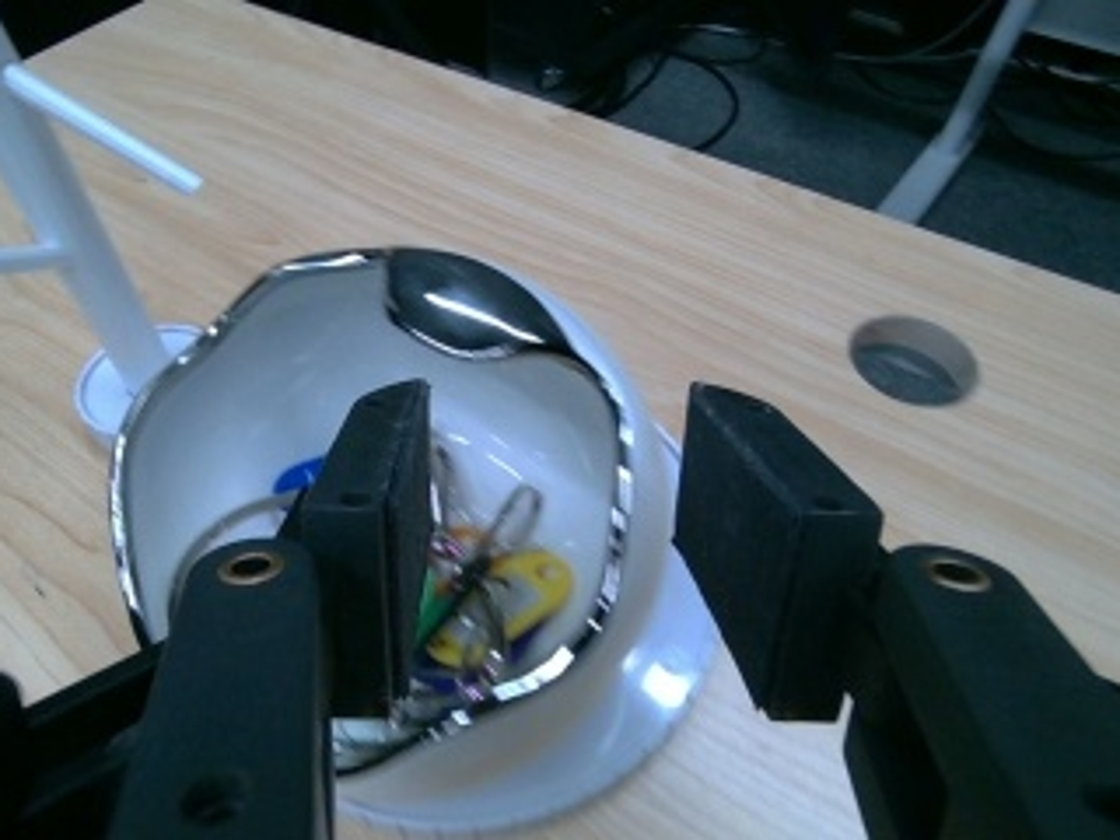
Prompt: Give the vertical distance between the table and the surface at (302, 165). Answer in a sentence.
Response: The surface at (302, 165) is 0.0 centimeters above the table.

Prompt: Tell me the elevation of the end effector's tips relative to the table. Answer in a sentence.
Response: The tool tip's height over the table is 14.2 centimeters.

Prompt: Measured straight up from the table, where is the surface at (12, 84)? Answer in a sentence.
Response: The surface at (12, 84) is 13.6 centimeters above the table.

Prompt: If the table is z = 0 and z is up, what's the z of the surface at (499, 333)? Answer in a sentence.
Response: Measured up from the table, the surface at (499, 333) is at 11.9 centimeters.

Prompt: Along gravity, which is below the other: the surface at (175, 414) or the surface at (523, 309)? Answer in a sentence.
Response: The one that's lower is the surface at (175, 414).

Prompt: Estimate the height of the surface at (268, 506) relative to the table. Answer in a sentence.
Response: Measured up from the table, the surface at (268, 506) is at 4.9 centimeters.

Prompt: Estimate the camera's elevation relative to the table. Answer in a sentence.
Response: The camera is 23.5 centimeters above the table.

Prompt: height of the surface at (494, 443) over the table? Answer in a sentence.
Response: Measured up from the table, the surface at (494, 443) is at 4.8 centimeters.

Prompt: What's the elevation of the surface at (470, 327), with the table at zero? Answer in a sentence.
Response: Measured up from the table, the surface at (470, 327) is at 11.9 centimeters.

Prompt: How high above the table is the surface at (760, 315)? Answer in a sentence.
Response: Relative to the table, the height of the surface at (760, 315) is 0.0 centimeters.

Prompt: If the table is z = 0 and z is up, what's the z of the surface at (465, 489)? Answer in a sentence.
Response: The surface at (465, 489) is 4.0 centimeters above the table.

